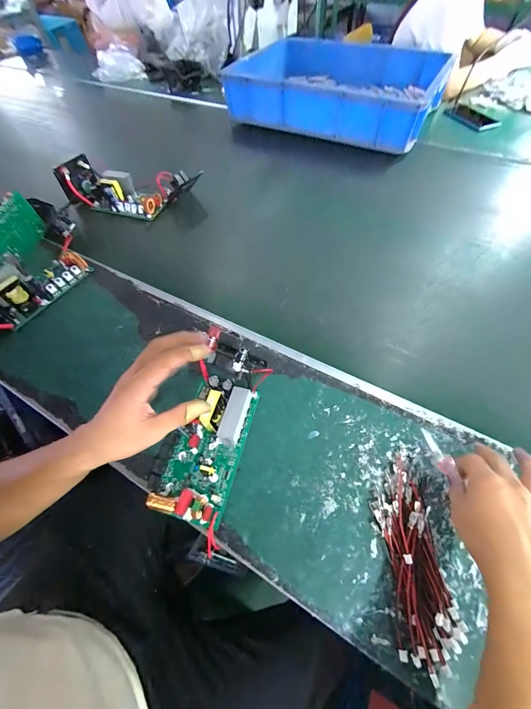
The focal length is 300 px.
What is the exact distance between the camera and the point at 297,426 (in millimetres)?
432

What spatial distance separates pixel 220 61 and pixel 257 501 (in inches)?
61.32

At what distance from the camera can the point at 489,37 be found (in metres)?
1.10

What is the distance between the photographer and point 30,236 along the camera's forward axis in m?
0.67

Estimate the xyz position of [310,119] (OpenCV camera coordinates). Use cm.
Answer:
(12.7, -67.1, 85.5)

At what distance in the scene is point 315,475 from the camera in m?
0.40

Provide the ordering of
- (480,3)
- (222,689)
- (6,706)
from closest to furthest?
(6,706) < (222,689) < (480,3)

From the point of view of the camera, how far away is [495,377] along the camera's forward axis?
36.98 inches

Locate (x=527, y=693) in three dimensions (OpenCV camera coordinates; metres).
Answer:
(0.171, 0.220, 0.195)

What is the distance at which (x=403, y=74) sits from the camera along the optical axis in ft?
3.14

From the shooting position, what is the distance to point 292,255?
1.17 m

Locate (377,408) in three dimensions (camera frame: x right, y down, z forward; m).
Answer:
(0.164, 0.079, 0.438)

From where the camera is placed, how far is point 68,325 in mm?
577

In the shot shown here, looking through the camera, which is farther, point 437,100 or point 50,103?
point 50,103

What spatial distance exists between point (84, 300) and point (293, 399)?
1.546 ft

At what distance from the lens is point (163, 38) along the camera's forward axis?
53.38 inches

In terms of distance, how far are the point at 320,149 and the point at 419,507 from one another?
1.00 metres

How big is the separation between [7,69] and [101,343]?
2.50m

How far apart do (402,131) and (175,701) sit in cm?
119.1

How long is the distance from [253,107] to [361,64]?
17.07 inches

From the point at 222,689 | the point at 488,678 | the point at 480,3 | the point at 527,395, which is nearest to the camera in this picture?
the point at 488,678
